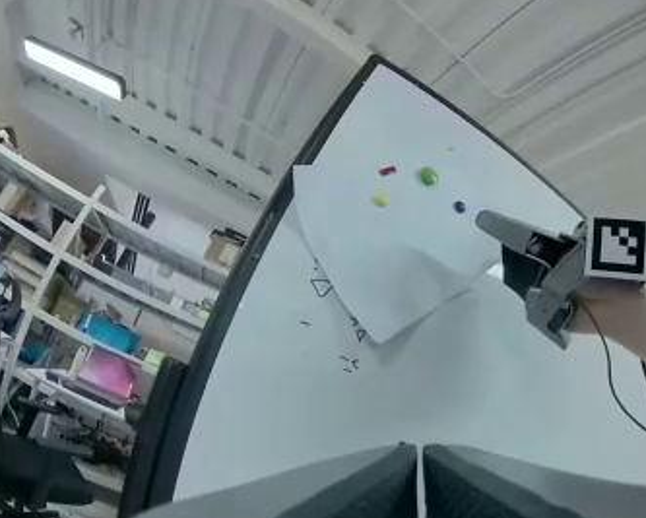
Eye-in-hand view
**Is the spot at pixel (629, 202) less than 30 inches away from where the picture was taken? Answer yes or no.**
no

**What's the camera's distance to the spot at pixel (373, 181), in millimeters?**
approximately 408 millimeters

